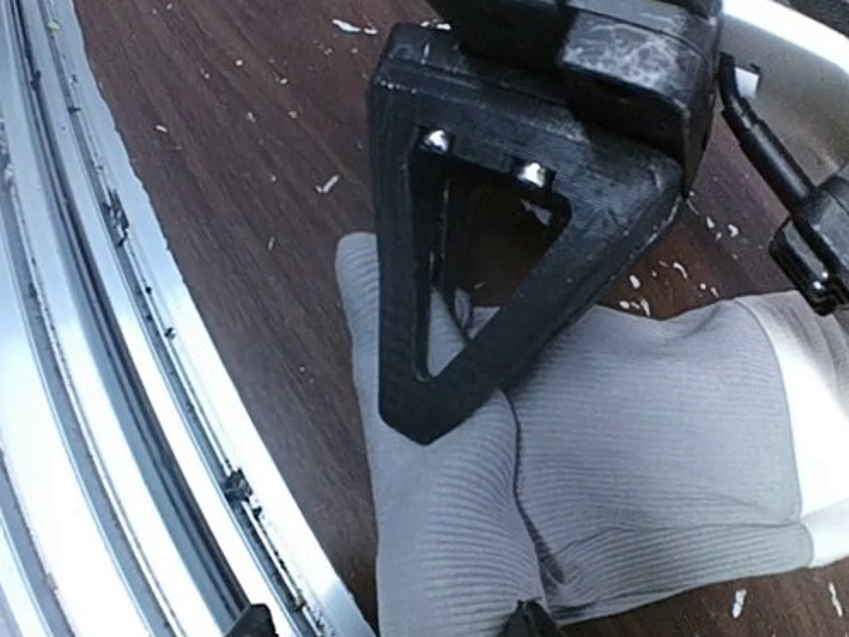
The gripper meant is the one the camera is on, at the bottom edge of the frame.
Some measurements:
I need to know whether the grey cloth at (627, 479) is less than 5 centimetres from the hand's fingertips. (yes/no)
No

